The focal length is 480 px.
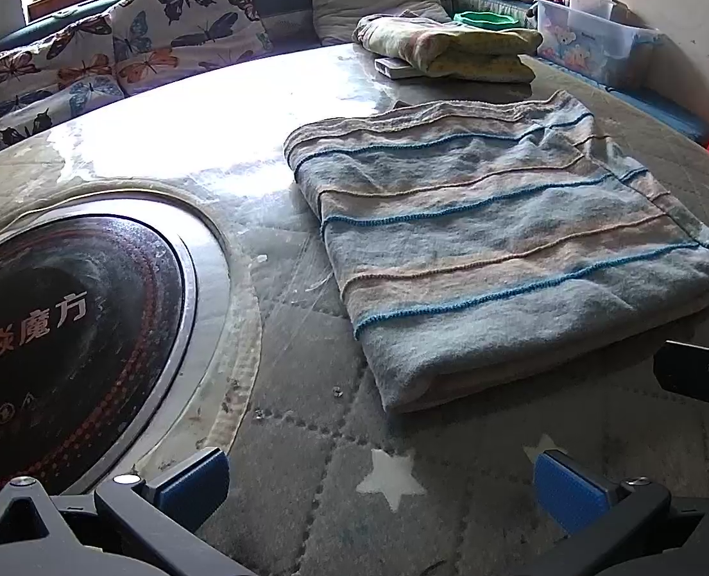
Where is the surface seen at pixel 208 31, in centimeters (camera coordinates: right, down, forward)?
(-56.0, -98.3, 156.3)

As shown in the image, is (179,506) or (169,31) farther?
(169,31)

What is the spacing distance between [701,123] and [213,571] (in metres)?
1.82

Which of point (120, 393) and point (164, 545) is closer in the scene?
point (164, 545)

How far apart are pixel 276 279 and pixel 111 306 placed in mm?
93

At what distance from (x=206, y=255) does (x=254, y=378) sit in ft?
0.31

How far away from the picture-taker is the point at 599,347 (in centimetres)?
19.4

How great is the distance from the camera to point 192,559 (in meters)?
0.07

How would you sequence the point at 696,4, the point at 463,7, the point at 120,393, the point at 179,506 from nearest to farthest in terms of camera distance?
the point at 179,506
the point at 120,393
the point at 696,4
the point at 463,7

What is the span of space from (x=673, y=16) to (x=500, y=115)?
1654 mm

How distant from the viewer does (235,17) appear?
62.72 inches

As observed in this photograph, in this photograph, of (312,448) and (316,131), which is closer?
(312,448)

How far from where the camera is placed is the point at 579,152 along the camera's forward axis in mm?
268

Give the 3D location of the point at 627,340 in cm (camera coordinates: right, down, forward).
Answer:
(13.2, 2.3, 20.3)

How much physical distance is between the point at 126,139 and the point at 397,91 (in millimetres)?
255

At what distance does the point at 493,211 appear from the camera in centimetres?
23.8

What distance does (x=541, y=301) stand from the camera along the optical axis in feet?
0.62

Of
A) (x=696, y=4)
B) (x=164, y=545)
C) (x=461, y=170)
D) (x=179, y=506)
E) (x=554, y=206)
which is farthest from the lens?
(x=696, y=4)

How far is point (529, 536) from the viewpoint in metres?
0.14

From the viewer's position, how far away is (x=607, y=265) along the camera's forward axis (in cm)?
19.9

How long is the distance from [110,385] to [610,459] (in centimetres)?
21.9

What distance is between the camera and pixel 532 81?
47.4cm

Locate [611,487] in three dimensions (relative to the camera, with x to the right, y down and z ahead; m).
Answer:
(0.057, 0.043, 0.088)
